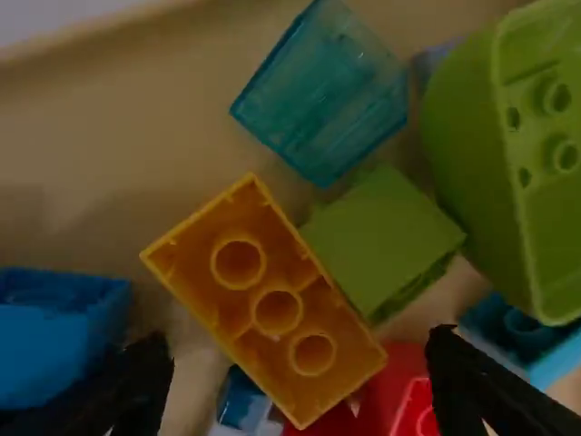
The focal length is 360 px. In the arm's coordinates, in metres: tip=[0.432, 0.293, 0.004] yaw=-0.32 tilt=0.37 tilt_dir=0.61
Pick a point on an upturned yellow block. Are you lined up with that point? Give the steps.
Upturned yellow block: at (259, 312)
Going straight down, the gripper lands at: (299, 348)
Offset right in the image ≈ -0.011 m
Offset up in the image ≈ 0.011 m
Image right, in the arm's axes = (cos(yaw), sin(yaw)) = (cos(-0.32), sin(-0.32)) = (0.949, -0.315)
Image up, in the arm's axes = (-sin(yaw), cos(yaw)) = (0.315, 0.949)
Move = offset right · image right + offset up · image up = -0.011 · (0.949, -0.315) + 0.011 · (0.315, 0.949) = (-0.007, 0.014) m
Goal = tip + move = (0.432, 0.293) + (-0.007, 0.014) = (0.425, 0.307) m
Length of the move = √((-0.007)² + 0.014²) = 0.016 m
Lined up (within 0.02 m)? 0.016 < 0.02, so yes
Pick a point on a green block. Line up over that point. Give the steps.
Green block: at (386, 241)
Going straight down, the gripper lands at: (299, 348)
Offset right in the image ≈ 0.022 m
Offset up in the image ≈ 0.029 m
Image right, in the arm's axes = (cos(yaw), sin(yaw)) = (cos(-0.32), sin(-0.32)) = (0.949, -0.315)
Image up, in the arm's axes = (-sin(yaw), cos(yaw)) = (0.315, 0.949)
Move = offset right · image right + offset up · image up = 0.022 · (0.949, -0.315) + 0.029 · (0.315, 0.949) = (0.030, 0.021) m
Goal = tip + move = (0.432, 0.293) + (0.030, 0.021) = (0.462, 0.314) m
Length of the move = √(0.030² + 0.021²) = 0.037 m
Lined up before the move (within 0.02 m)? 0.037 ≥ 0.02, so no
